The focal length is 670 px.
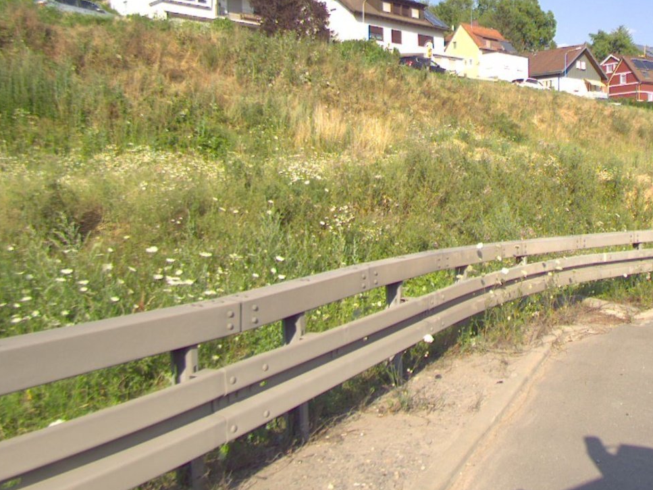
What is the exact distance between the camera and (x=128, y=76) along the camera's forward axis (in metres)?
22.4

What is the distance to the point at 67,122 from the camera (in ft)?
61.8

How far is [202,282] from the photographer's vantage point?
6.75 meters

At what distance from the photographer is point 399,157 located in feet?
40.1

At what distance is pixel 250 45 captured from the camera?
26941mm

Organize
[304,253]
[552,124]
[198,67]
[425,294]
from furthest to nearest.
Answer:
[552,124] → [198,67] → [425,294] → [304,253]

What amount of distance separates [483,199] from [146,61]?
16511mm

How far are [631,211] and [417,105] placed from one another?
18.6 metres

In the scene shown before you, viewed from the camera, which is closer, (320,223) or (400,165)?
(320,223)

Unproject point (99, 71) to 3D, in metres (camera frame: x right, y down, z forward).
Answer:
(-6.84, -5.17, 21.72)

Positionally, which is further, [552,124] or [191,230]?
[552,124]

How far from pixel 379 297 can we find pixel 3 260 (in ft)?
14.4

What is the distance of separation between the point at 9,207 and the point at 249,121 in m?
15.3

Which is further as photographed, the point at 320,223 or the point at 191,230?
the point at 320,223

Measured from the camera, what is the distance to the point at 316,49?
3034 cm

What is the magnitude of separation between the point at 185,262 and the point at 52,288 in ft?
5.13

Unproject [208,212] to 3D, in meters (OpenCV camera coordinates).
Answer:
(-1.42, -0.40, 8.67)

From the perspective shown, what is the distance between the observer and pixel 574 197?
1374 cm

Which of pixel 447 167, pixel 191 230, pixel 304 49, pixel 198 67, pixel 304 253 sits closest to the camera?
pixel 191 230

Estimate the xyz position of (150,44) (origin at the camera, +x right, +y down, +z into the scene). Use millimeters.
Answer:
(-6129, -6891, 24730)

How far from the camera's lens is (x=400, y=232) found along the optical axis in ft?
34.1

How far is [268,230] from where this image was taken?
25.3 ft

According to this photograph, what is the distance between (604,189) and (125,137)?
12397 mm
